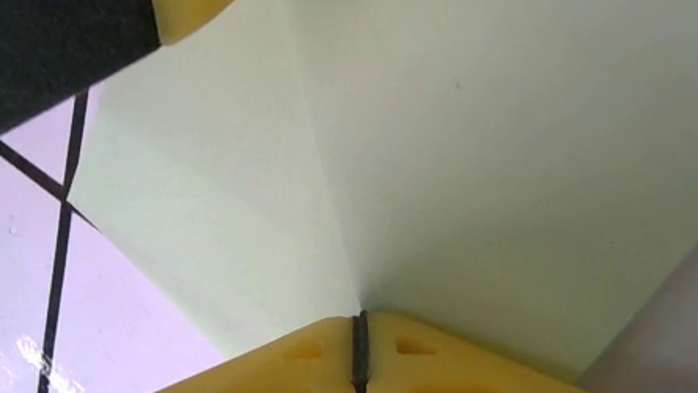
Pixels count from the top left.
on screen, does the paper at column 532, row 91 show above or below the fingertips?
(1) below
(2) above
(2) above
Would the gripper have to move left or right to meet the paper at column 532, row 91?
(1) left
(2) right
(2) right
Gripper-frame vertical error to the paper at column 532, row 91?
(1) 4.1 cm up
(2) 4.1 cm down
(1) 4.1 cm up
